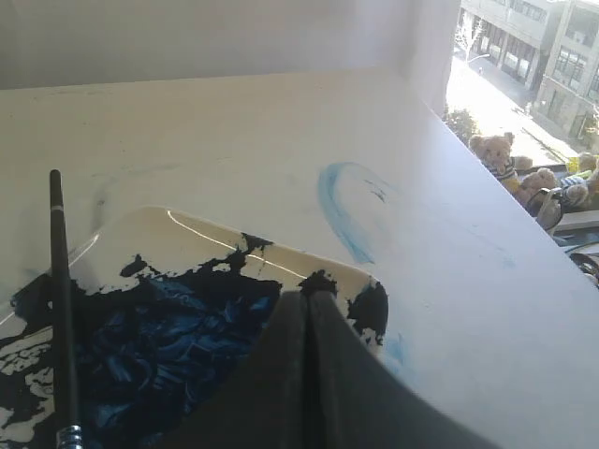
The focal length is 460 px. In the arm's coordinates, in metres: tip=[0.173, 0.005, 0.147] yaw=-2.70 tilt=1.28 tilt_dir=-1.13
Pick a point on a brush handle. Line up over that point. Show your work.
Brush handle: pixel (63, 387)
Going straight down, the gripper lands: below the image
Gap right in the image ≈ -0.130 m
Gap up in the image ≈ 0.070 m
Image right, in the arm's axes = (cos(yaw), sin(yaw)) = (cos(-2.70), sin(-2.70)) = (-0.904, -0.427)
Image up, in the arm's axes = (-sin(yaw), cos(yaw)) = (0.427, -0.904)
Move = gap right × image right + gap up × image up = -0.130 × (-0.904, -0.427) + 0.070 × (0.427, -0.904) = (0.147, -0.008) m
New position = tip + move = (0.173, 0.005) + (0.147, -0.008) = (0.320, -0.003) m
Distance to move = √(0.147² + (-0.008)²) = 0.147 m
Lined up to begin with (within 0.02 m)? 0.147 ≥ 0.02, so no
